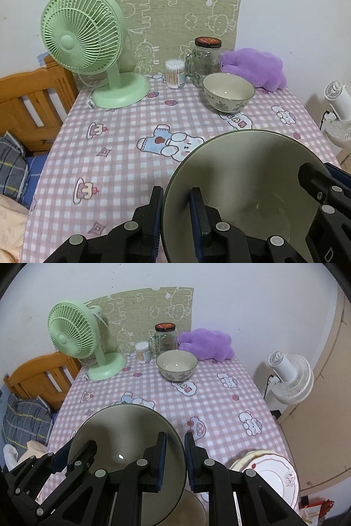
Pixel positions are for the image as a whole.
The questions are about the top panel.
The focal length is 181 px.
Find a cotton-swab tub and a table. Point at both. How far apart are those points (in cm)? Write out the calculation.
Cotton-swab tub: pixel (175, 73), depth ≈ 45.2 cm
Table: pixel (121, 131), depth ≈ 38.4 cm
Difference in the image plane ≈ 19.8 cm
Depth difference = 45.2 - 38.4 = 6.8 cm
Total distance = √(difference in the image plane² + depth difference²) = √(19.8² + 6.8²) = 20.9 cm
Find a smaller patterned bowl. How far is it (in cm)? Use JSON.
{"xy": [227, 92], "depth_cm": 42.3}
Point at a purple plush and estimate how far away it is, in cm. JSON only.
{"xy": [255, 69], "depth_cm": 45.3}
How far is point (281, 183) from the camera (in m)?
0.128
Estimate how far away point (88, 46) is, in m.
0.271
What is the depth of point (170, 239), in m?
0.090
